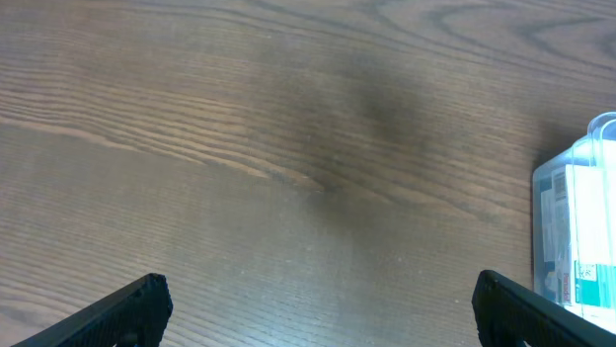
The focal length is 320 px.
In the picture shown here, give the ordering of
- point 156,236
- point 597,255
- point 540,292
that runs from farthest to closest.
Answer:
point 156,236, point 540,292, point 597,255

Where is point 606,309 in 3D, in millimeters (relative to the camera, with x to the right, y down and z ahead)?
(234, 107, 244)

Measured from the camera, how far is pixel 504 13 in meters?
0.40

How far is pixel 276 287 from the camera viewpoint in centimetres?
31.9

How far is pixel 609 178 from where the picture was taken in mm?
270

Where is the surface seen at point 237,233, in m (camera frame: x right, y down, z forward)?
(-0.074, 0.063, 0.338)

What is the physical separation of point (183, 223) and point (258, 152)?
0.11m

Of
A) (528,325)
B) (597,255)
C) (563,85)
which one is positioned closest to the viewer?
(528,325)

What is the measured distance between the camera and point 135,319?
0.08 m

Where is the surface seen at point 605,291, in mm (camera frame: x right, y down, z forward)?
(235, 93, 246)

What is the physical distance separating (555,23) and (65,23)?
64.5cm

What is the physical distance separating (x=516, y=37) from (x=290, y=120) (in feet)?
0.99

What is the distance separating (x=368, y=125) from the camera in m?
0.37

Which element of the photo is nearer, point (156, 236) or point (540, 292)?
point (540, 292)

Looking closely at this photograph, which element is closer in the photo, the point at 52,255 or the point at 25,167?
the point at 52,255

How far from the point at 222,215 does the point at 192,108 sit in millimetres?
139

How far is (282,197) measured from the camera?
0.35m

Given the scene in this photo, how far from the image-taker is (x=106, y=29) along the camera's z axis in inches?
17.12

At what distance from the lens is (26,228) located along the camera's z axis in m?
0.35

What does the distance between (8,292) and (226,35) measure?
375 mm

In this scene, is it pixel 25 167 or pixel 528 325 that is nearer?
pixel 528 325

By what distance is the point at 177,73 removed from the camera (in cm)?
40.5

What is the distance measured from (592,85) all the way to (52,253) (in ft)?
2.08
